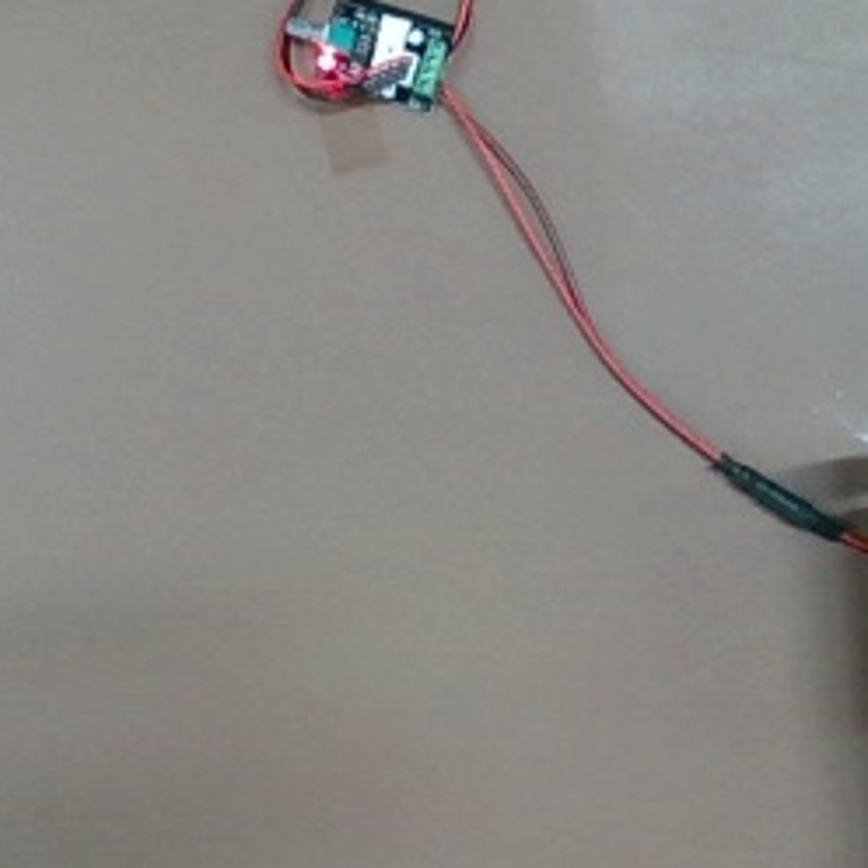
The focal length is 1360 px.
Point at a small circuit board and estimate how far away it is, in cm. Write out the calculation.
Position in the image: (397, 47)
Edges: (328, 33), (441, 70)
Size in the image = sqrt((441 - 328)**2 + (70 - 33)**2) = 119 px
Physical size ~ 4.7 cm
Depth = focal length * physical size / size in the image = 1360 * 4.7 / 119 = 53.7 cm
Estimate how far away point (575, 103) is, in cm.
54.7
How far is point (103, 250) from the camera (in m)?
0.570
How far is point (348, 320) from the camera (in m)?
0.568
